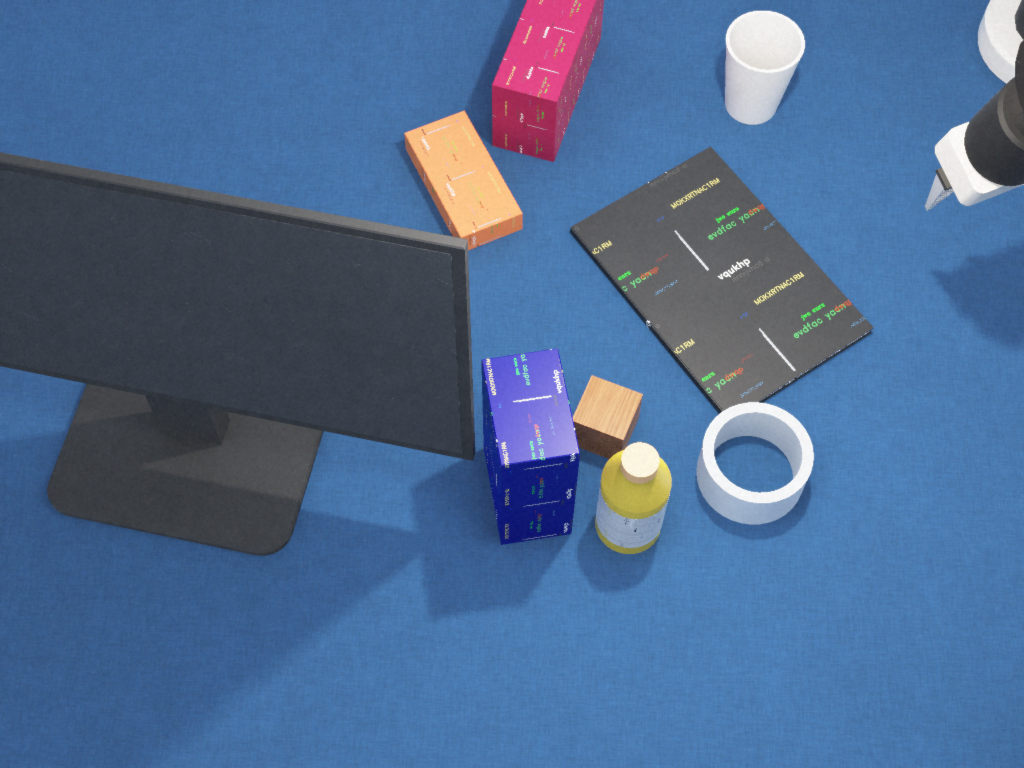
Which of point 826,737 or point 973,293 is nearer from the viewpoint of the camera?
point 826,737

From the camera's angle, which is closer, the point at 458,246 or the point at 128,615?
the point at 458,246

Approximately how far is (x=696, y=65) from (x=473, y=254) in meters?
0.32

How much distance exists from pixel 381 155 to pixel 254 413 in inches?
14.42

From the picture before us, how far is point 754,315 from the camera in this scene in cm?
141.6

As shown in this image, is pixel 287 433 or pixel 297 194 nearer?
pixel 287 433

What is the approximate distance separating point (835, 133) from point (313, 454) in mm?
611

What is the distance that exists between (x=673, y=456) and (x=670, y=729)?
245 mm

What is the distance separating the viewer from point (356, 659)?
1274 mm

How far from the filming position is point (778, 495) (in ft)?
4.24

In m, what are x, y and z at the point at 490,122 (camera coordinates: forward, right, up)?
(1.527, -0.021, 0.261)

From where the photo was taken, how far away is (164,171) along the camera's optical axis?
1.50m

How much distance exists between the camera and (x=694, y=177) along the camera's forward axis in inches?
58.50

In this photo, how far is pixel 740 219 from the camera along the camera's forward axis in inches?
57.64

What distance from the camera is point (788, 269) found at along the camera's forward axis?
1.44m

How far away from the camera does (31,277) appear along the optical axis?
3.676ft

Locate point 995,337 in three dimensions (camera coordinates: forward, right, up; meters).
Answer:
(1.418, 0.447, 0.043)

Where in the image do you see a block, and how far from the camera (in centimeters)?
(606, 417), 132.5 centimeters
